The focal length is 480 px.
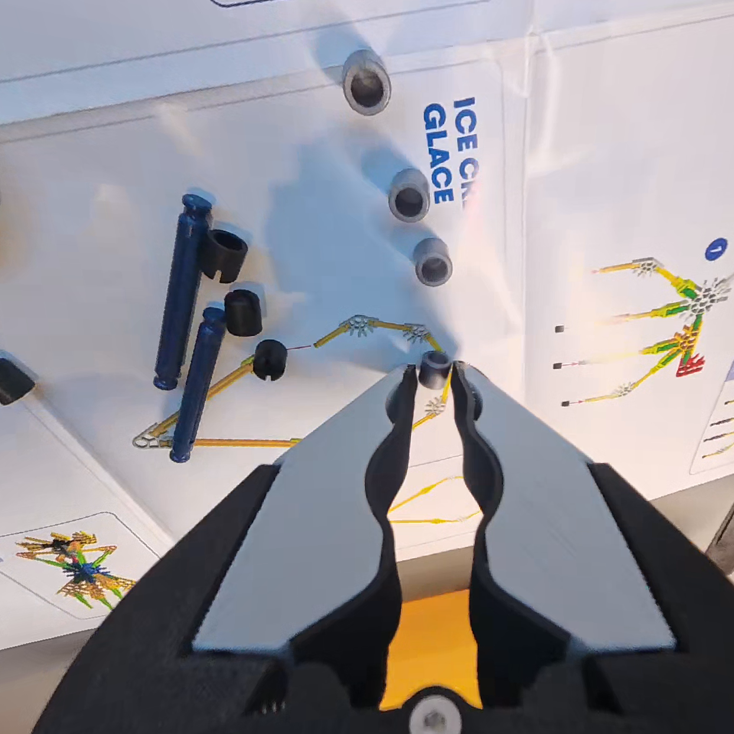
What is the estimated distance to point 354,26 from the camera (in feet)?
0.339

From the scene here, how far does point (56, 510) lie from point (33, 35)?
0.141m

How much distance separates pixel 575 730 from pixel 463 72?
0.119 metres

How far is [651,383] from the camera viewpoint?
164mm

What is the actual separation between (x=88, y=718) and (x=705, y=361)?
0.194m

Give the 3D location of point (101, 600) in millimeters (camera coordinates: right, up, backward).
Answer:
(-111, -102, -215)

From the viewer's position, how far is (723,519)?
23.1 centimetres

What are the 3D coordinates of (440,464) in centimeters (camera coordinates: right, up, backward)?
(3.0, -3.9, -18.1)

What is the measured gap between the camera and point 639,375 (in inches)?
6.34

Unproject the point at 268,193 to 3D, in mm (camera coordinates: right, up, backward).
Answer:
(-21, 39, -121)

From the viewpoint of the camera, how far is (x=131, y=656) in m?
0.064

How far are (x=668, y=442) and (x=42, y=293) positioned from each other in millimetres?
220

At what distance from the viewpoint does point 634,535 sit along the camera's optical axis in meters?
0.071

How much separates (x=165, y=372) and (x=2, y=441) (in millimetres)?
59

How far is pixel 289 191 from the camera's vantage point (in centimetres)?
12.1

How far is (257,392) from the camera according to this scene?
156mm

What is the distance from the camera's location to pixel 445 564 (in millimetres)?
227
